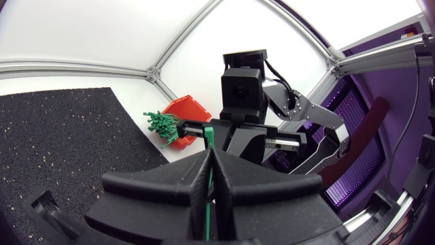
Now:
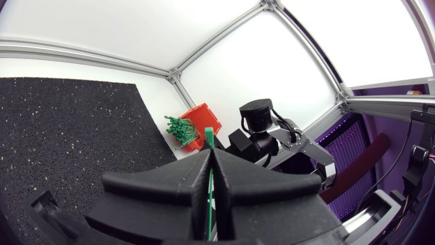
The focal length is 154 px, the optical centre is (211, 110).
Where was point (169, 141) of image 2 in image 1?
[153, 140]
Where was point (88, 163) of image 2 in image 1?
[62, 176]
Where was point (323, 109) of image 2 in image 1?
[317, 77]
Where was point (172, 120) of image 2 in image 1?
[153, 116]
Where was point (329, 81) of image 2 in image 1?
[317, 48]
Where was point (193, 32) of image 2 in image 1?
[163, 24]
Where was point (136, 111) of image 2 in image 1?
[112, 114]
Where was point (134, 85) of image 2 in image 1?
[109, 88]
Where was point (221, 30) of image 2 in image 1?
[193, 18]
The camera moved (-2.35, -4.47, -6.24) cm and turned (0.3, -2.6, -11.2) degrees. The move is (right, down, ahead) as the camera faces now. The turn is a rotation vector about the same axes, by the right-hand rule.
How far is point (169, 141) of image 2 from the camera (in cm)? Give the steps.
In image 1: (153, 140)
Lens distortion: small
Without the rotation = (153, 140) rotated by (-0.3, 2.6, 11.2) degrees = (156, 129)
Shift in x = 156 - 169 = -13 px
Pixels from centre = 156 - 211 = -55 px
Depth = (focal length * move right - pixels from centre * move ahead) / shift = (154 * (-2.35) - (-55) * (-6.24)) / (-13) = (-361.9 - 343.2) / (-13) = -705.1 / (-13) = 54.2 cm
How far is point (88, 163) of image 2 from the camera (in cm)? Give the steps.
In image 1: (62, 176)
Lens distortion: too large to triangulate
Estimated depth ≈ 23.3 cm
